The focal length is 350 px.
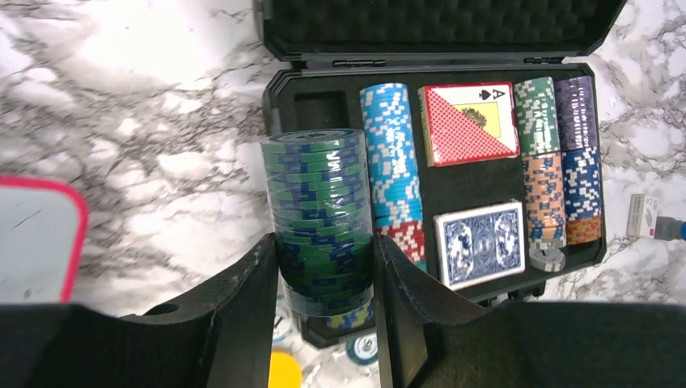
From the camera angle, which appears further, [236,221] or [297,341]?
[297,341]

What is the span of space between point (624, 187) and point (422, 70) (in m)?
0.359

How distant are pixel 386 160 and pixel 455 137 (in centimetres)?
6.9

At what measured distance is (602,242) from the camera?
1.209 ft

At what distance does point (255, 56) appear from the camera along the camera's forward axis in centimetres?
29.1

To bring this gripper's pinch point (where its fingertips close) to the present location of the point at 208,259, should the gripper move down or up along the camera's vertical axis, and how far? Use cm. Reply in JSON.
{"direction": "down", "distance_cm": 3.2}

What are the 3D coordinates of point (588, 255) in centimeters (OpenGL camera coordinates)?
(25.5, -6.0, -36.5)

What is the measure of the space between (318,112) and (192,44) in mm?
115

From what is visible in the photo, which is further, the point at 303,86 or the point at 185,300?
the point at 303,86

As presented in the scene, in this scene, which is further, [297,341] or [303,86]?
[297,341]

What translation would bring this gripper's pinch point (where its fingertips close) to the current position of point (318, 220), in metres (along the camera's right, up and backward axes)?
(-0.003, 0.011, 0.026)

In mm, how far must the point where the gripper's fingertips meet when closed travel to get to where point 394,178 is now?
126

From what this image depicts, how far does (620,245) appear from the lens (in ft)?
1.500

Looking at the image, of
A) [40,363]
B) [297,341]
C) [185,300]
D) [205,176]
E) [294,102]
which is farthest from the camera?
[297,341]

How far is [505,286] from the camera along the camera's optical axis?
1.063 ft

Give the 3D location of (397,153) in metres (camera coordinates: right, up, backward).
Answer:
(0.038, 0.033, -0.262)

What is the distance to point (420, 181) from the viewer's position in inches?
11.32

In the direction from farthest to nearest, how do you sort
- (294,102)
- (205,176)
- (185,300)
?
1. (205,176)
2. (294,102)
3. (185,300)

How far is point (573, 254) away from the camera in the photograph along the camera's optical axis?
0.356m

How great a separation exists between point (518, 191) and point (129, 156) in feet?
1.082

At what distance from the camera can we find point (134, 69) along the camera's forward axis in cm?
26.2

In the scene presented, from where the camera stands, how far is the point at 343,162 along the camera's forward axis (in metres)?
0.122

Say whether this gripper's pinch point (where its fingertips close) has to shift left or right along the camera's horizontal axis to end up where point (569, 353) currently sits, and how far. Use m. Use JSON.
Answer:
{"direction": "right", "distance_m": 0.027}

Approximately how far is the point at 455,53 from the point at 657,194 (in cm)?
40.5

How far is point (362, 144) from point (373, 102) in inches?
5.54

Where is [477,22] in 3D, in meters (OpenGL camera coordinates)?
(0.114, 0.152, -0.301)

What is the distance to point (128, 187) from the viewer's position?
0.263 metres
